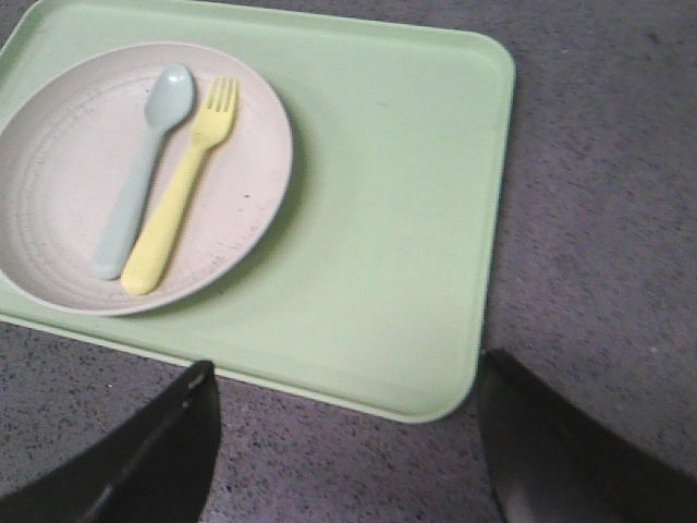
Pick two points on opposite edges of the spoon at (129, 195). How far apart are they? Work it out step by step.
True size ≈ 15.6 cm
Opposite edges: (96, 275), (184, 67)
Size in pixels = √((184 − 96)² + (275 − 67)²) = 226 px
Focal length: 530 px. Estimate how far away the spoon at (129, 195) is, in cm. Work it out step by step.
Distance = focal length × true size ÷ size in pixels = 530 × 15.6 ÷ 226 = 36.6 cm
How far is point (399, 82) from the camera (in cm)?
37.7
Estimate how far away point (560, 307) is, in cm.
30.1
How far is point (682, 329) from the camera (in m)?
0.29
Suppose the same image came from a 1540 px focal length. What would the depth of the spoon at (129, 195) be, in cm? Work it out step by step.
Distance = focal length × true size ÷ size in pixels = 1540 × 15.6 ÷ 226 = 106.3 cm
